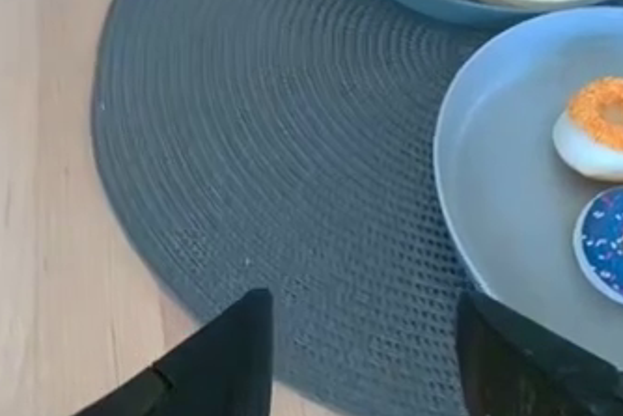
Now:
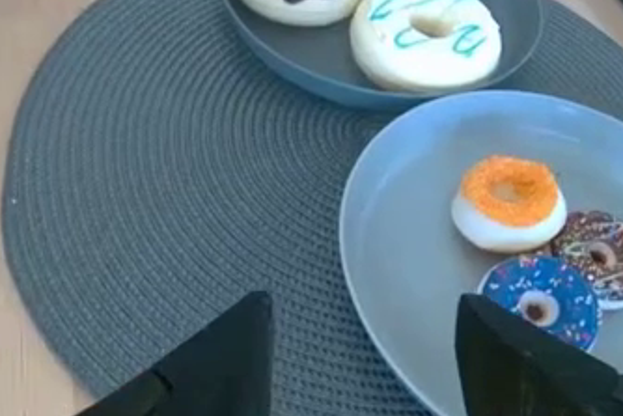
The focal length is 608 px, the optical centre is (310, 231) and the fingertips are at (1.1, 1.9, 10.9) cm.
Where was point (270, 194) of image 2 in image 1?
[360, 109]
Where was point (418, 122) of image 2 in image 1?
[521, 40]
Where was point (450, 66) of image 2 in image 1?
out of view
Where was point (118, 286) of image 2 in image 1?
[204, 195]
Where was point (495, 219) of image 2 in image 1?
[603, 144]
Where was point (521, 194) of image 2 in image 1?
out of view
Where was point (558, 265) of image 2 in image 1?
out of view
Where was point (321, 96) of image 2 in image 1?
[416, 9]
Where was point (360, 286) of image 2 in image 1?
[454, 210]
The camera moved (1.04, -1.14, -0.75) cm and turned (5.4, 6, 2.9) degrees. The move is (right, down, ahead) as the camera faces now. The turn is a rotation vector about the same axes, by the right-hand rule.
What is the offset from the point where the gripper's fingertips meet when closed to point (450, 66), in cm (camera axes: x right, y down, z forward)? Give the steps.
Match in image 1: out of view, so can't triangulate
Depth by eye ≈ 31.0 cm
Right of the camera = (x - centre x) * depth / focal length = (450 - 310) * 31.0 / 608 = 7.1 cm
Down from the camera = (y - centre y) * depth / focal length = (66 - 231) * 31.0 / 608 = -8.4 cm
From the fingertips = (right, down, depth) - fingertips = (7.1, -8.4, 31.0) - (1.1, 1.9, 10.9) = (6.0, -10.3, 20.1) cm
Is that point where the fingertips would close? no
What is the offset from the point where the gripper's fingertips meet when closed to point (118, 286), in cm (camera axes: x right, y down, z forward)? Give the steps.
Match in image 1: (204, 195)
Lens distortion: small
Without the rotation = (204, 195) rotated by (-5.4, -6, -2.9) degrees = (137, 259)
Parallax in y = 259 - 286 = -27 px
Pixels from centre = 259 - 231 = 28 px
Depth = (focal length * move down - pixels from centre * move ahead) / parallax = (608 * (-1.14) - 28 * (-0.75)) / (-27) = (-693.12 - (-21)) / (-27) = -672.12 / (-27) = 24.9 cm
Right of the camera = (x - centre x) * depth / focal length = (118 - 310) * 24.9 / 608 = -7.9 cm
Down from the camera = (y - centre y) * depth / focal length = (286 - 231) * 24.9 / 608 = 2.3 cm
From the fingertips = (right, down, depth) - fingertips = (-7.9, 2.3, 24.9) - (1.1, 1.9, 10.9) = (-9.0, 0.4, 14.0) cm
Is that point where the fingertips would close? no
